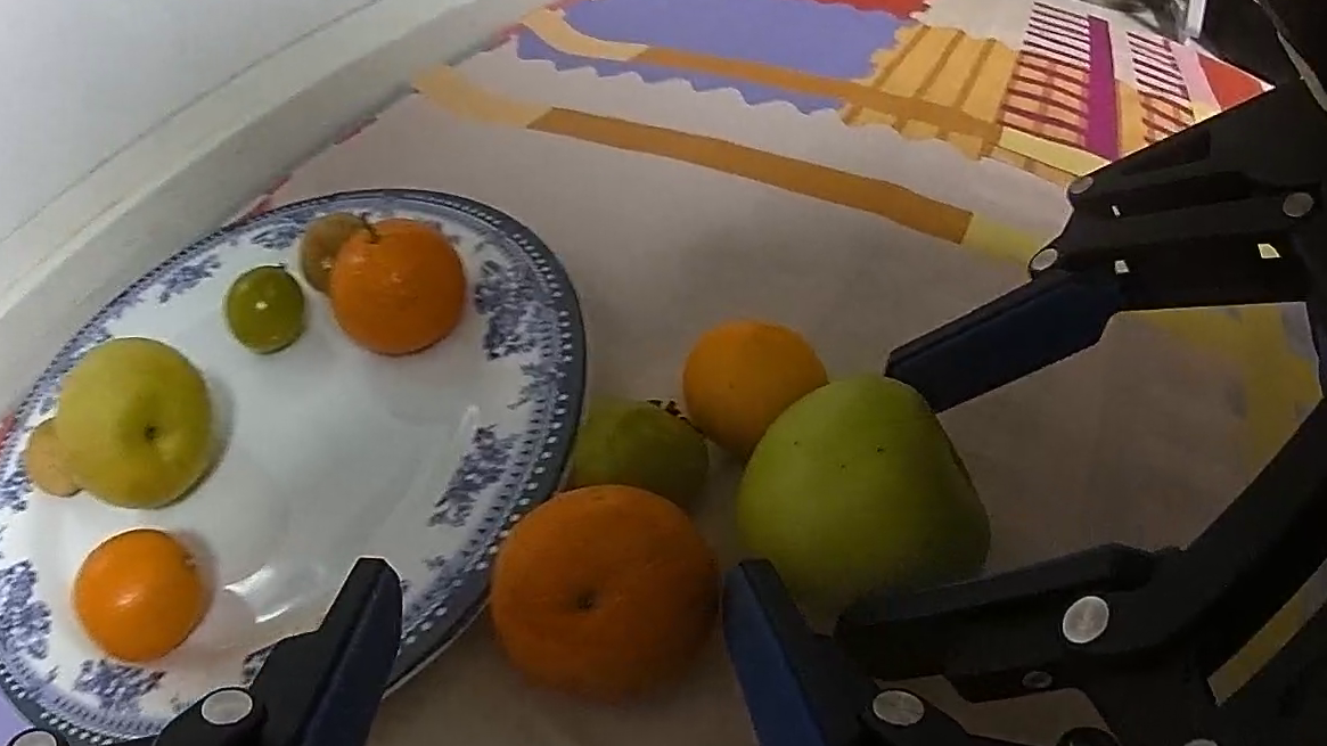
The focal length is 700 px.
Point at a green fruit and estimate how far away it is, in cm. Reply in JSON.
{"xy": [642, 445], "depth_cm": 14.5}
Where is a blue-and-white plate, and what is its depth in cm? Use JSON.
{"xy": [409, 461], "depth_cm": 17.9}
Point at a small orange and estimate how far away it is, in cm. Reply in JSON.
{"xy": [137, 595], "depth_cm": 13.7}
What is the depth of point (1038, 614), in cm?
7.8
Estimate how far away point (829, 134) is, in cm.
26.4
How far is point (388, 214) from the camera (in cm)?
24.8
